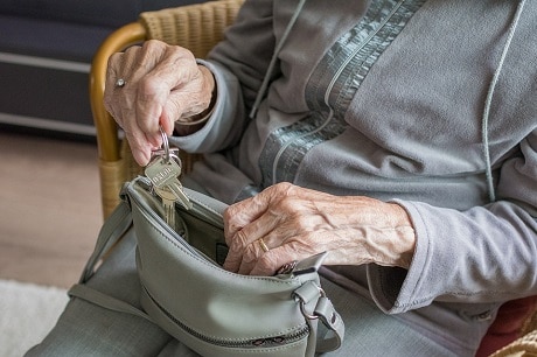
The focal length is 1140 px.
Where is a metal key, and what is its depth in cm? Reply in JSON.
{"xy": [167, 177], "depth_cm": 106.8}
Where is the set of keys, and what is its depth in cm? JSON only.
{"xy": [167, 180], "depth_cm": 106.7}
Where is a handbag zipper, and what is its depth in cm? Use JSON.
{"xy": [237, 343], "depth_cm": 104.7}
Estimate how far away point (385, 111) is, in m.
1.134
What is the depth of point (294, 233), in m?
1.037
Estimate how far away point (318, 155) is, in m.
1.171
